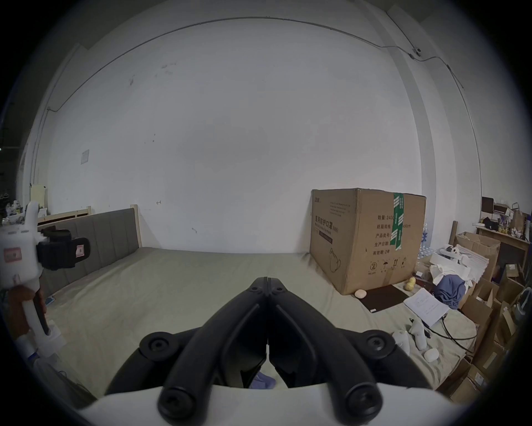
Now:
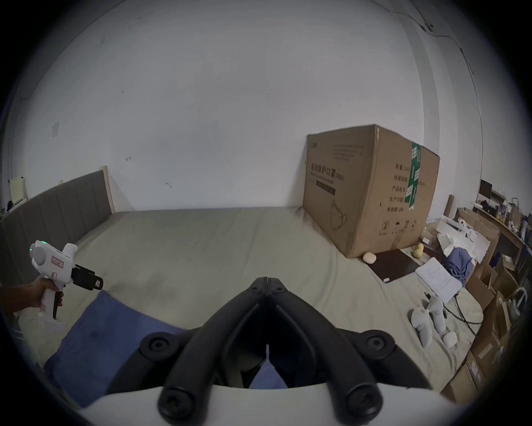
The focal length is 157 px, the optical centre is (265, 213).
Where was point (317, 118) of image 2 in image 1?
[320, 174]
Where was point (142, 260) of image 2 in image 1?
[174, 290]
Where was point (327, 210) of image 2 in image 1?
[327, 256]
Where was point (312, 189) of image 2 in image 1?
[316, 238]
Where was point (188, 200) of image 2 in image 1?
[210, 245]
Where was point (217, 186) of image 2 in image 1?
[236, 234]
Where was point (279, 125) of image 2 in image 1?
[288, 183]
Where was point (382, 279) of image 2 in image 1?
[369, 310]
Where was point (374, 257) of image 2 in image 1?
[364, 293]
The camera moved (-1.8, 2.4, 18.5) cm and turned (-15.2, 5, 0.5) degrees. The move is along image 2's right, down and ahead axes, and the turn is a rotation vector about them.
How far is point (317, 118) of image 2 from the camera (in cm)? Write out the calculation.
Match in image 1: (320, 174)
Lens distortion: too large to triangulate
Depth by eye ≈ 87.5 cm
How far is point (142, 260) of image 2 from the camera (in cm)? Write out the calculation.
Match in image 1: (174, 290)
Lens distortion: too large to triangulate
Depth by eye ≈ 45.6 cm
